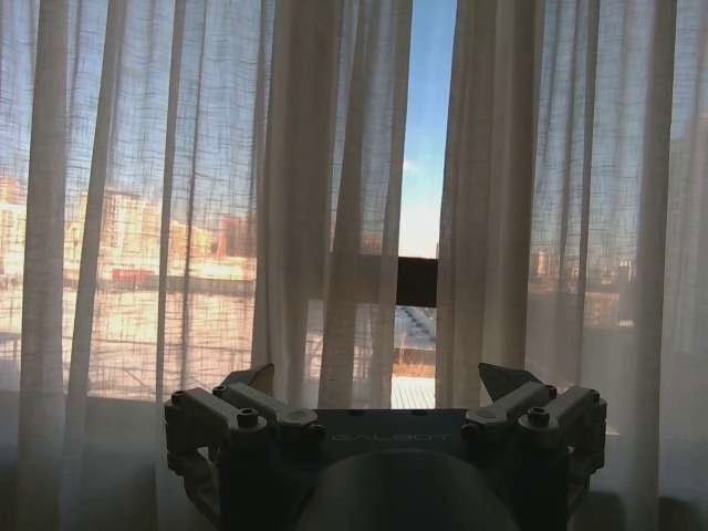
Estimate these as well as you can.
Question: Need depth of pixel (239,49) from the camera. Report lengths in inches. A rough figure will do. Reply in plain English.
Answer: From the lens, pixel (239,49) is about 38 in away.

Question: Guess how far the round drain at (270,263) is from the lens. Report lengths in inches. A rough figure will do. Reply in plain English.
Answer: The camera can't see the round drain from here.

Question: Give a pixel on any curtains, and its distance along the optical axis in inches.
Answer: (333,200), 37 in

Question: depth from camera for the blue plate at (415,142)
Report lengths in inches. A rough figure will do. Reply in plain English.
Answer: No blue plate in view, so I can't say.

